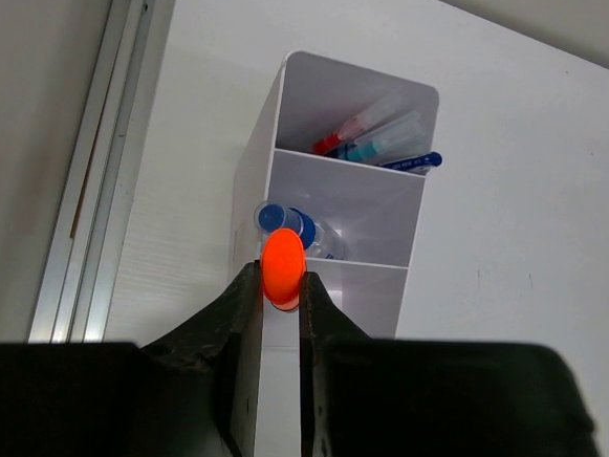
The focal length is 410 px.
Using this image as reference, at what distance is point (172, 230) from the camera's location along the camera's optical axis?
29.4 centimetres

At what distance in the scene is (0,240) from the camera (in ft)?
0.800

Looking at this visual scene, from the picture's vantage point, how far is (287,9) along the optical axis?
0.388 metres

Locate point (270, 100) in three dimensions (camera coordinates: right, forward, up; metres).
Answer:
(-0.018, 0.224, 0.070)

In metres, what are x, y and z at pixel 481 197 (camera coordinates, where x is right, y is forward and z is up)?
(0.175, 0.409, 0.030)

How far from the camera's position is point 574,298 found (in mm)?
415

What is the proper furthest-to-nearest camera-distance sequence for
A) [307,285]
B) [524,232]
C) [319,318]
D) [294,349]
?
[524,232], [294,349], [307,285], [319,318]

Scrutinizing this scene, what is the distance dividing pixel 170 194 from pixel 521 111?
398mm

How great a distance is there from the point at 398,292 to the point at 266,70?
0.228 meters

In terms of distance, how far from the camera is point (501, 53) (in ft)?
1.587

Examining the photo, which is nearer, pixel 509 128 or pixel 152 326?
pixel 152 326

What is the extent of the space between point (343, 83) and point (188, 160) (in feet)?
0.463

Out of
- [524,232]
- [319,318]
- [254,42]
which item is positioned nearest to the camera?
[319,318]

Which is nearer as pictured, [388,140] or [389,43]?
[388,140]

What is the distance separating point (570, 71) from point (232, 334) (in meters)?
0.606

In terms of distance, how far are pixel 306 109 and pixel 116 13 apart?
23.0 cm

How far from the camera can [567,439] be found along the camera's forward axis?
0.029m

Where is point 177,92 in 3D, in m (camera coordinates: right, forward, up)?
(-0.101, 0.326, 0.108)

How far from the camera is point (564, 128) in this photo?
19.19 inches

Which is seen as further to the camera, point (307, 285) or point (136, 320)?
point (136, 320)

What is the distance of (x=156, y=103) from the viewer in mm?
317

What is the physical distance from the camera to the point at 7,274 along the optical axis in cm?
25.0

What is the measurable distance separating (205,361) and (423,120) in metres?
0.211
